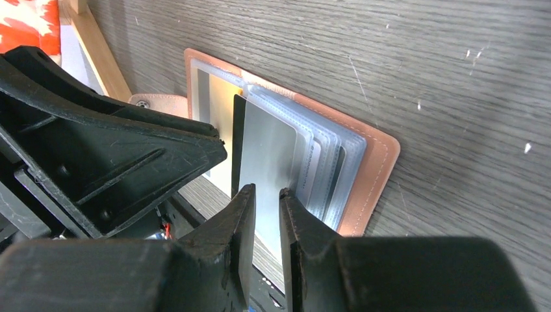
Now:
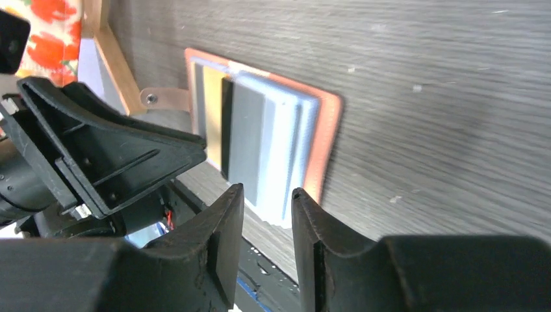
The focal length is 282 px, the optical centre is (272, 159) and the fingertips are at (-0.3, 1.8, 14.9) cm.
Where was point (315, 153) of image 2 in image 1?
[357, 201]
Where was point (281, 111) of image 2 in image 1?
[311, 145]
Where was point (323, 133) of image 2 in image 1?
[370, 181]
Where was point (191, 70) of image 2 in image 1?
[191, 75]
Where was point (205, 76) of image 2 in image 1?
[211, 86]
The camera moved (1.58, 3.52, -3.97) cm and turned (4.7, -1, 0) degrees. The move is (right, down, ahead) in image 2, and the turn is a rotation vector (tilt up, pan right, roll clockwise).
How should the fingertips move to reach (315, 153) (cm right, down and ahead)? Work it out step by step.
Match in image 1: (357, 201)
Lens distortion: small
With the camera's turn undone = (357, 201) rotated by (-4.7, 1, 0) degrees = (364, 225)
Parallax in y = 225 - 153 = 72 px
Pixels from centre = 225 - 159 = 66 px
Depth = (focal length · move down - pixels from centre · move ahead) / parallax = (282 · 3.52 - 66 · (-3.97)) / 72 = (992.64 - (-262.02)) / 72 = 1254.66 / 72 = 17.4 cm
Right of the camera = (x - centre x) · depth / focal length = (315 - 272) · 17.4 / 282 = 2.7 cm
Down from the camera = (y - centre y) · depth / focal length = (153 - 159) · 17.4 / 282 = -0.4 cm
Offset = (right, down, depth) - fingertips = (2.7, -0.4, 17.4) - (-0.3, 1.8, 14.9) = (3.0, -2.2, 2.5) cm
Would closing now pinch that exact spot? no
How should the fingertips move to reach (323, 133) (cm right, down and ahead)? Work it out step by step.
Match in image 1: (370, 181)
Lens distortion: small
With the camera's turn undone = (370, 181) rotated by (-4.7, 1, 0) degrees = (377, 205)
Parallax in y = 205 - 133 = 72 px
Pixels from centre = 205 - 159 = 46 px
Depth = (focal length · move down - pixels from centre · move ahead) / parallax = (282 · 3.52 - 46 · (-3.97)) / 72 = (992.64 - (-182.62)) / 72 = 1175.26 / 72 = 16.3 cm
Right of the camera = (x - centre x) · depth / focal length = (323 - 272) · 16.3 / 282 = 2.9 cm
Down from the camera = (y - centre y) · depth / focal length = (133 - 159) · 16.3 / 282 = -1.5 cm
Offset = (right, down, depth) - fingertips = (2.9, -1.5, 16.3) - (-0.3, 1.8, 14.9) = (3.2, -3.3, 1.4) cm
Would closing now pinch that exact spot? no
